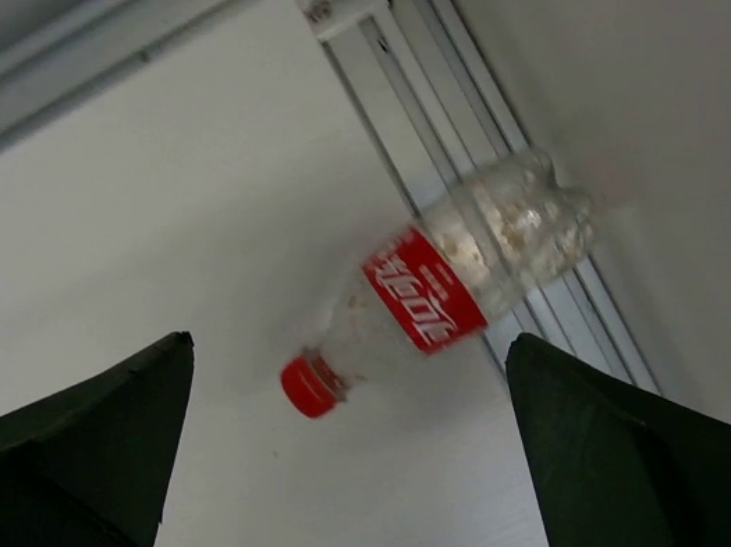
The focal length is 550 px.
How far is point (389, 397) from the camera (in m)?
0.290
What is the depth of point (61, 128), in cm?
29.9
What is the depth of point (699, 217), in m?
0.195
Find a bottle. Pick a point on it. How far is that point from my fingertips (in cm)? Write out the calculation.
Where the fingertips would meet: at (349, 344), depth ≈ 14.9 cm
Bottle: at (506, 230), depth ≈ 23.2 cm
Ahead = object depth − fingertip depth = 23.2 − 14.9 = 8.3 cm
Right of the fingertips ≈ 6.5 cm
Down from the fingertips ≈ -3.6 cm
Total distance = √(ahead² + right² + down²) = √(8.3² + 6.5² + (-3.6)²) = 11.1 cm
